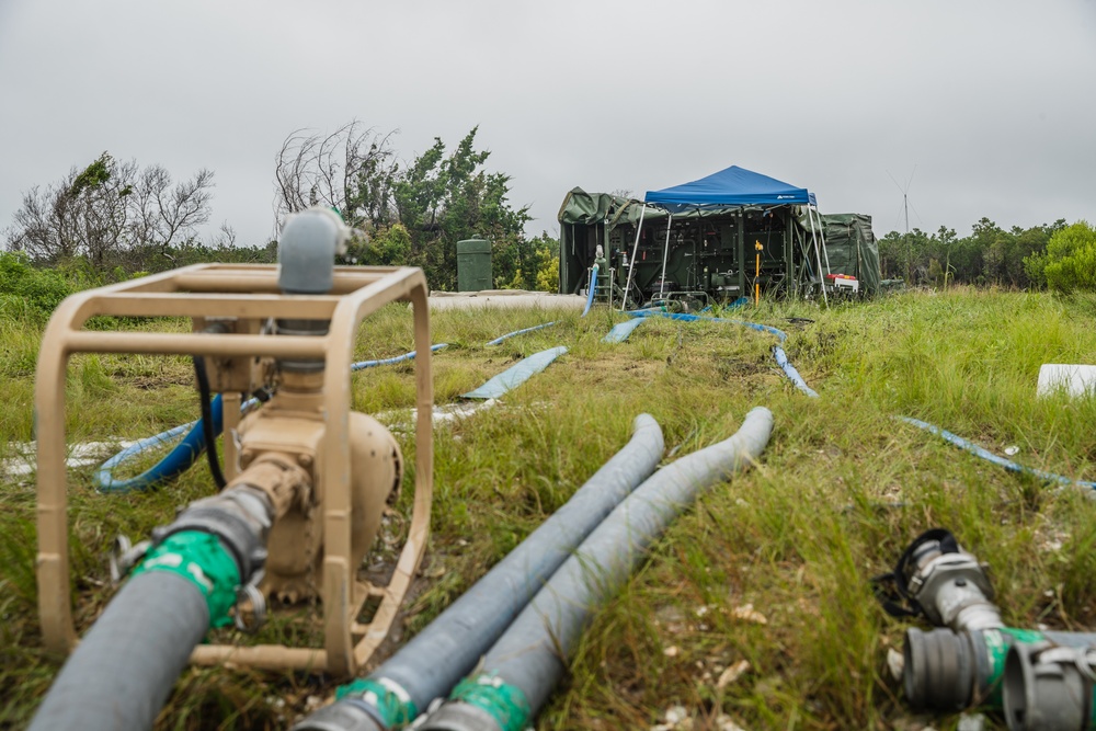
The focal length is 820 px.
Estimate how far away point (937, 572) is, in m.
1.93
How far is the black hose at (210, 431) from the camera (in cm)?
214.1
